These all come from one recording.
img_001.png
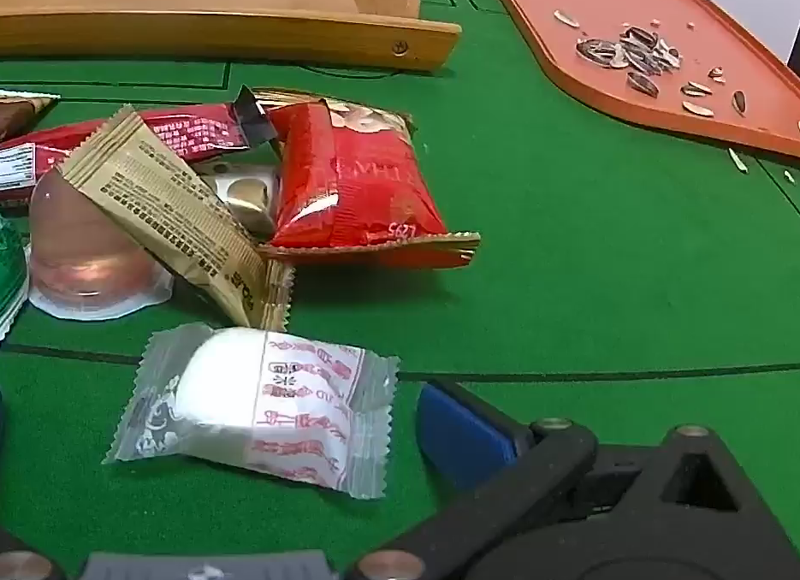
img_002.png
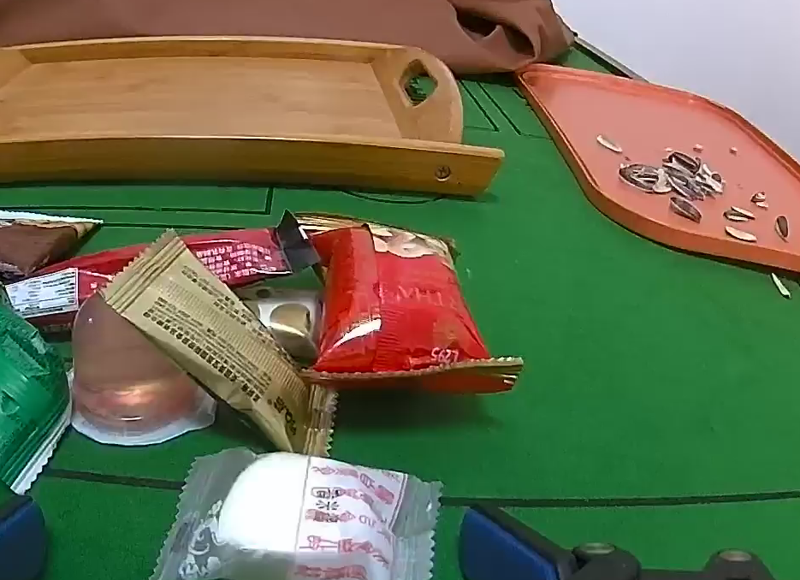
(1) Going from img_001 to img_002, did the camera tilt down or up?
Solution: Up.
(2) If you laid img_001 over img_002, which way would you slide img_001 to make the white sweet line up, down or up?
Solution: Down.
